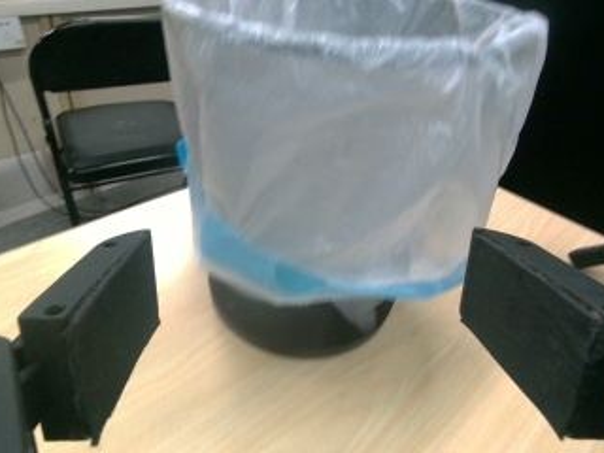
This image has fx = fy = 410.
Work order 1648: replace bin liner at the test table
how far behind point x=74, y=285, depth-wise, is point x=574, y=197? Reply in plain English. It's 113.0 cm farther away.
how much behind the translucent white plastic bag at x=342, y=142 is the blue hem at x=267, y=270
Reply in plain English. About 4.6 cm.
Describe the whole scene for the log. A dark gripper is open in front of a black container on a light wood tabletop. A translucent plastic bag with a blue band is draped over the container. Behind the table there's a black chair near a wall, and a dark area on the right.
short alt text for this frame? Gripper facing a lined bin on a table
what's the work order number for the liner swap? The work order number is 1648.
Which of point x=327, y=240 and point x=46, y=114 is the camera farther from? Reply in plain English. It's point x=46, y=114.
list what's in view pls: A black bin with a translucent plastic liner, a light wood table, a black chair and two dark gripper fingers.
